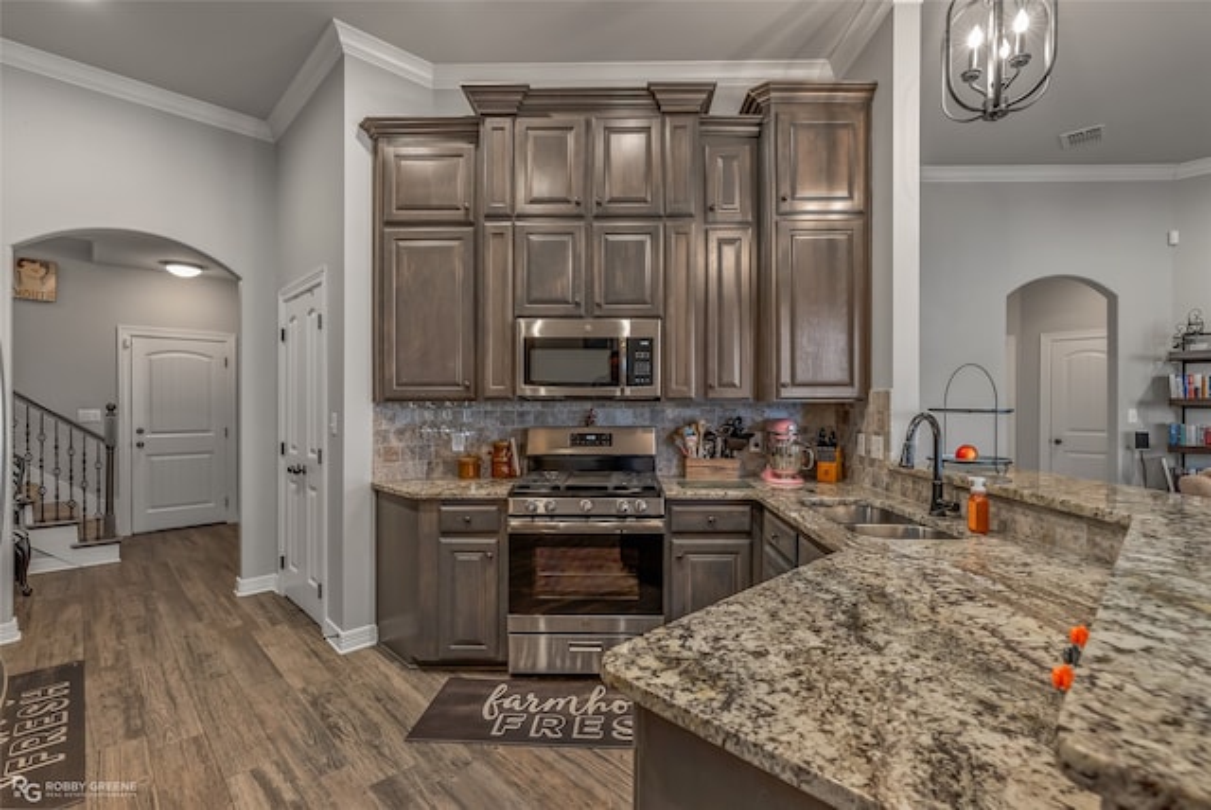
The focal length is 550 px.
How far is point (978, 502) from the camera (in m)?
1.886
